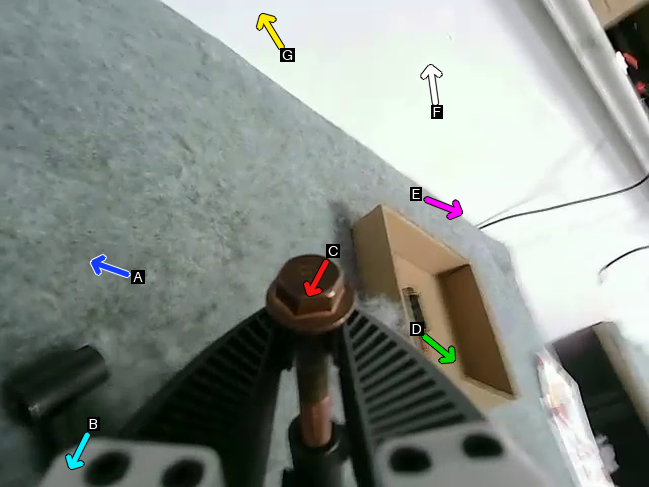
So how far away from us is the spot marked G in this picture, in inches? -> About 17.0 in.
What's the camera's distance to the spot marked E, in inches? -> About 28.6 in.
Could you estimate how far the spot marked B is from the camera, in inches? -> About 2.8 in.
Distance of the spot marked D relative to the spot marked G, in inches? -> About 14.8 in.
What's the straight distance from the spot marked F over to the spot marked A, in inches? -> About 16.4 in.
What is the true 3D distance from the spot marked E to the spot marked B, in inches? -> About 27.8 in.
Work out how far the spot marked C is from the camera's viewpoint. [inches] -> About 4.3 in.
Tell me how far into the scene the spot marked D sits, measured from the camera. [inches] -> About 17.6 in.
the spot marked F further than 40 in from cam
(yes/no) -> No.
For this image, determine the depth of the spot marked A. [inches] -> About 8.9 in.
